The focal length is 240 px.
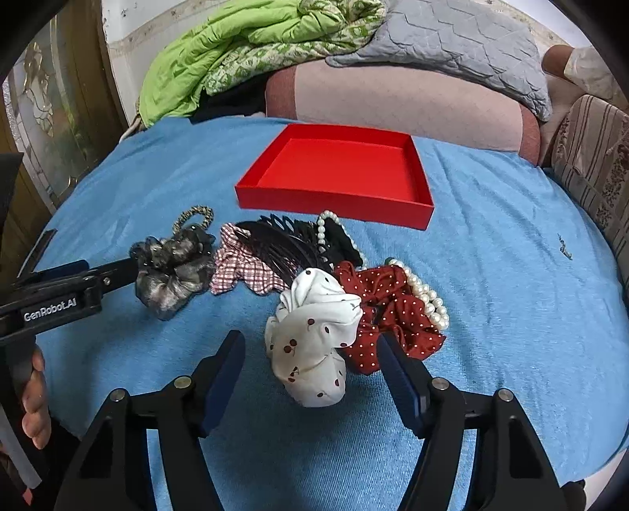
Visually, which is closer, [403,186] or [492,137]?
[403,186]

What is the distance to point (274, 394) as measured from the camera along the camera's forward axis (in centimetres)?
15.5

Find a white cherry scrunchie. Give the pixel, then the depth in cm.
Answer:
(314, 333), 11.5 cm

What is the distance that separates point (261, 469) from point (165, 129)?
78.1 cm

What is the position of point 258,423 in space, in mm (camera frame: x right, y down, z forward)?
(-36, 106, 140)

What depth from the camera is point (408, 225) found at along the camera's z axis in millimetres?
261

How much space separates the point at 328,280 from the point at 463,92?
630mm

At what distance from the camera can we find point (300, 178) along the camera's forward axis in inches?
13.04

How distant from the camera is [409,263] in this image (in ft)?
0.753

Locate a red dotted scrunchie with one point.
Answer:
(392, 314)

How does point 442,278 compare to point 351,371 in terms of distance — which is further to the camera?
point 442,278

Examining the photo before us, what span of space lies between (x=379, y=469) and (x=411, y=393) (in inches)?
4.00

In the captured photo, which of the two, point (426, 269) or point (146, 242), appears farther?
point (426, 269)

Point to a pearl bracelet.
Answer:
(426, 294)

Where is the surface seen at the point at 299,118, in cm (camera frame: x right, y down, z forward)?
(-2.9, -39.4, 53.3)

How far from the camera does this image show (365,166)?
35.1 centimetres

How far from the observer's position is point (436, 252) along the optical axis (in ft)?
0.778

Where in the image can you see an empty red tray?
[338, 169]

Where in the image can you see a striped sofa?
[593, 165]

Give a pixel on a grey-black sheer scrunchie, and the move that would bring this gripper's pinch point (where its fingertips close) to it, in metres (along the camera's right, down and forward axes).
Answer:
(173, 267), offset (-0.124, -0.040, 0.063)

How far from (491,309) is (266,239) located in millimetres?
225

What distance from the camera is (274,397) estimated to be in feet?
0.504

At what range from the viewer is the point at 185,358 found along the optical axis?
170 millimetres
